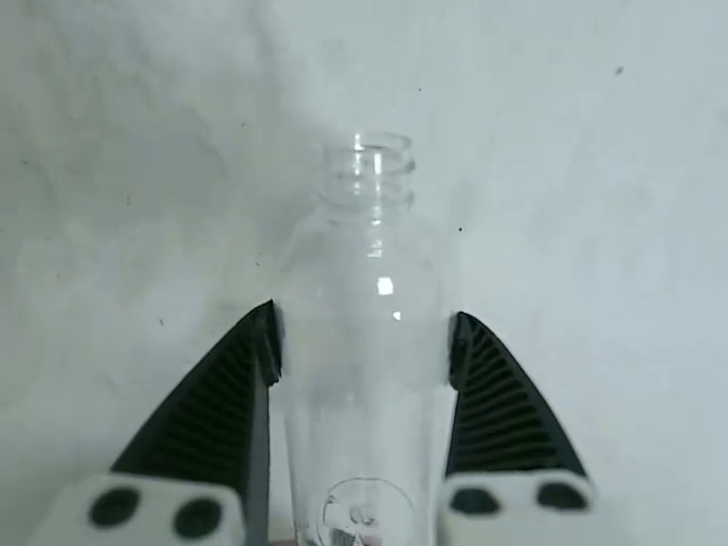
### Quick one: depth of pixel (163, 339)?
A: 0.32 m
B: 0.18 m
B

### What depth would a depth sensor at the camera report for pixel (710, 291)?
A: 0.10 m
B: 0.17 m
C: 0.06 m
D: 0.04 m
B

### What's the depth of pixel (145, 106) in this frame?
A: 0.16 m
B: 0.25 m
A

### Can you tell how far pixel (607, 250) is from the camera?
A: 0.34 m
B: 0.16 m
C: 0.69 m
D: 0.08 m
B

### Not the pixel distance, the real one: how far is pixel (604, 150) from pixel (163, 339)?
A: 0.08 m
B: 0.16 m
B

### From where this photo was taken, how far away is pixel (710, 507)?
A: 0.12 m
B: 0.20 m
B

